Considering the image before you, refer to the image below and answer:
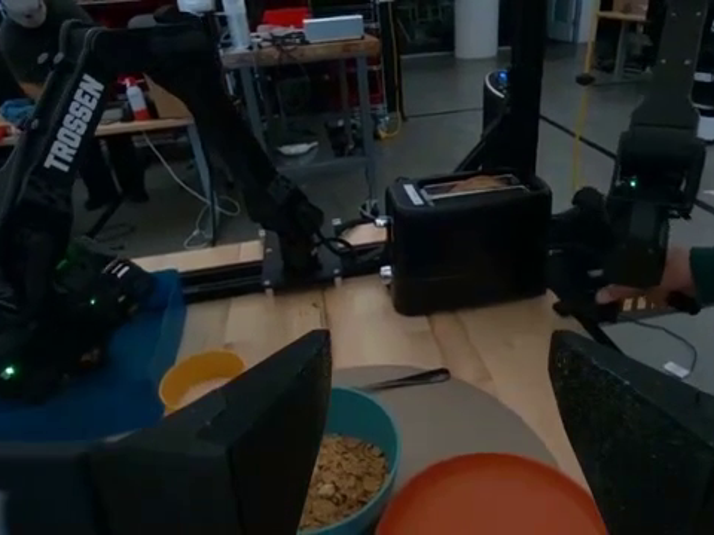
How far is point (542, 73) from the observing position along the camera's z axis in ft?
2.153

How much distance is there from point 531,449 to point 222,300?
511mm

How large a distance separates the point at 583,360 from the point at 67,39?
1.803 feet

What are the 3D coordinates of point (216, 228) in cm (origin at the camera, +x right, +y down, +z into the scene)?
(-85.1, -24.1, 305.5)

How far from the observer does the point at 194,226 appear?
3.197 m

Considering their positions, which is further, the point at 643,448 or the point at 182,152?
the point at 182,152

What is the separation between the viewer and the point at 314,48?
8.212ft

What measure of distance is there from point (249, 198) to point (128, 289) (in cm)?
19.8

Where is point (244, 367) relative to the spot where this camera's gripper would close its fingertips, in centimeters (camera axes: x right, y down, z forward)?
(-12.9, 7.7, 37.1)

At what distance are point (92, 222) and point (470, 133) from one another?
3.053 metres

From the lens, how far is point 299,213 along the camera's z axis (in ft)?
2.405

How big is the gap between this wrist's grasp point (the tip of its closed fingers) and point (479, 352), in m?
0.519

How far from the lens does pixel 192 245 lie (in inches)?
117.18

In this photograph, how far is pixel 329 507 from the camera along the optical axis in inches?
15.90

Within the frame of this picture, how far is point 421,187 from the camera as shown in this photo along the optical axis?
674mm

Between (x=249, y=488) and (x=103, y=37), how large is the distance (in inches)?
20.44

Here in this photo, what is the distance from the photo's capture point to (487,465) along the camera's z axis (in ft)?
1.416

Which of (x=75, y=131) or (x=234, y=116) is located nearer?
(x=75, y=131)

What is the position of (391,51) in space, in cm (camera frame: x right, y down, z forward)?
(31.9, -192.5, 427.9)

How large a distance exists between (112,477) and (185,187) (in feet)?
12.408

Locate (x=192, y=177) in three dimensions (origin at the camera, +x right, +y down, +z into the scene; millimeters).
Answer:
(-1203, -665, 3704)

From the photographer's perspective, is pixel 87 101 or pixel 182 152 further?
pixel 182 152

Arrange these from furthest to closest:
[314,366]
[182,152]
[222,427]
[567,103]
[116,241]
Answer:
[567,103], [182,152], [116,241], [314,366], [222,427]

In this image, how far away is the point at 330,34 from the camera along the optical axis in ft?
8.354

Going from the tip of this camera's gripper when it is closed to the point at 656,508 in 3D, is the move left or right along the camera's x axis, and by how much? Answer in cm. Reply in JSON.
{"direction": "right", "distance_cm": 2.3}

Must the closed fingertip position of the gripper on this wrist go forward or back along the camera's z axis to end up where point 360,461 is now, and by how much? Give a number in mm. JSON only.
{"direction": "forward", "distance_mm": 334}

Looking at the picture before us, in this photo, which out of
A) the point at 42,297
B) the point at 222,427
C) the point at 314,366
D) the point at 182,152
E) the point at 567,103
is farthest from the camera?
the point at 567,103
